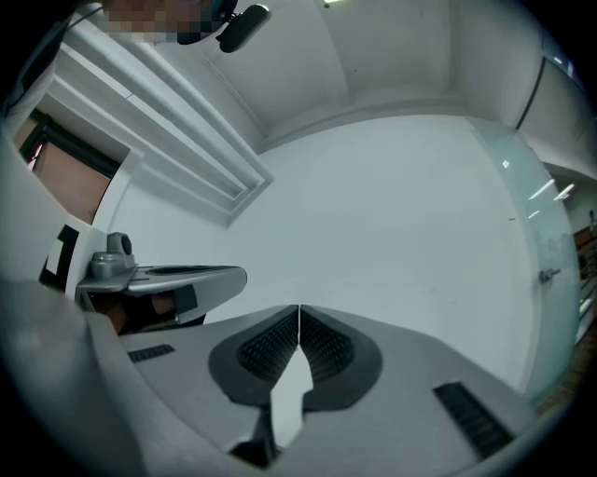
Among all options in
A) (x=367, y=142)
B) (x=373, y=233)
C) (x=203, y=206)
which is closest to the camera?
(x=373, y=233)

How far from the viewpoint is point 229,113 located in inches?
40.11

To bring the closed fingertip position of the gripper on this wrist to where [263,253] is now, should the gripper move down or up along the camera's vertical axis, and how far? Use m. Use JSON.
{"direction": "down", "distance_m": 0.056}

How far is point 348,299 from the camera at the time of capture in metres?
0.622

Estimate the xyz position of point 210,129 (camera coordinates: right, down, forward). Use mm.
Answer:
(-555, -668, 663)

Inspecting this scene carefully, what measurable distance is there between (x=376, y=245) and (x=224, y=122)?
1040 millimetres

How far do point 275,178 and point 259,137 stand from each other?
32.77 inches

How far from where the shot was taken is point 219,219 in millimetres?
1049

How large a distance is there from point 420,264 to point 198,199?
139.5 centimetres

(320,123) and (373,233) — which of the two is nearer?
(373,233)

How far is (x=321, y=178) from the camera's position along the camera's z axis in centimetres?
84.5

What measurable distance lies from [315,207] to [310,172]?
0.893 feet

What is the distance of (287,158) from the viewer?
1.029 meters

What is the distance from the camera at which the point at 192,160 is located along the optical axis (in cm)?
79.8

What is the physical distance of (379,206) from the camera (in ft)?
2.144

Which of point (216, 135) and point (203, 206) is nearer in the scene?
point (216, 135)

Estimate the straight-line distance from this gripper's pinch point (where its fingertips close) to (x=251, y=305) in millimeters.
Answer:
870

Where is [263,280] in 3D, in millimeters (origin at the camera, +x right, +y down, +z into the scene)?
(-221, 271, 830)

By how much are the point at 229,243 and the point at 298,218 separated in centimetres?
60.0

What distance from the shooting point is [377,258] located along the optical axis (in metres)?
0.605

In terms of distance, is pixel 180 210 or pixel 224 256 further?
pixel 224 256

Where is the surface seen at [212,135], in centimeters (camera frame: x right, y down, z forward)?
(-55.3, -64.5, 69.4)

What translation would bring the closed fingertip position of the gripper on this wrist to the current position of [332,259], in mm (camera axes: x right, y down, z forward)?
(176, 62, 593)

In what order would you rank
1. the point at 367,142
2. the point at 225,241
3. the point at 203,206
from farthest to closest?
the point at 225,241
the point at 203,206
the point at 367,142

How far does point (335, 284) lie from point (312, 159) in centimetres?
82.8

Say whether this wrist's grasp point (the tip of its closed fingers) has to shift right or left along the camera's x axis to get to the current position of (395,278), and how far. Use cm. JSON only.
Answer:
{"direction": "right", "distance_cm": 43.9}

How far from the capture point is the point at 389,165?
26.52 inches
